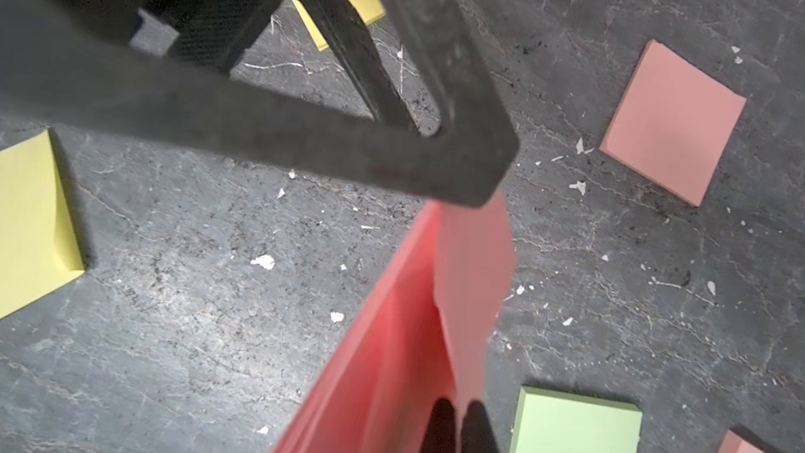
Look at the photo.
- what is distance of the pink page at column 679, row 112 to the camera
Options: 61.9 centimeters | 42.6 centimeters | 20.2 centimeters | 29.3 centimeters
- 29.3 centimeters
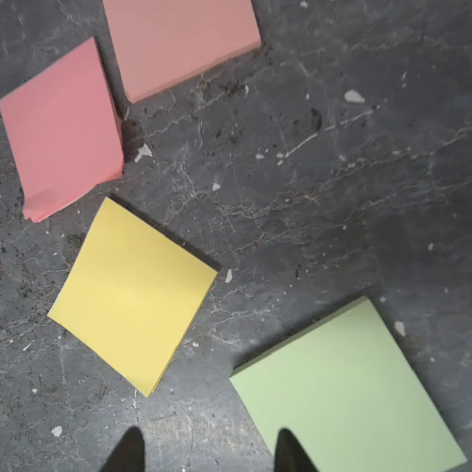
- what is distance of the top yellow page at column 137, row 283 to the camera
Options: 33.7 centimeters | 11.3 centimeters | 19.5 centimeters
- 19.5 centimeters
